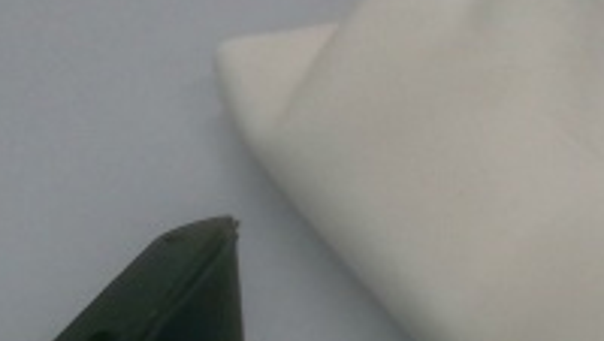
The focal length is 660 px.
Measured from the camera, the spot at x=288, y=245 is 17.3cm away.
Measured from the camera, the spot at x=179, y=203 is 18.7cm away.
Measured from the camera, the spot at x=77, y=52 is 23.2cm away.
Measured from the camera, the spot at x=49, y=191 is 19.5cm away.
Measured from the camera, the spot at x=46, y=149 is 20.6cm away.
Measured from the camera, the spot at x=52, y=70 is 22.7cm away.
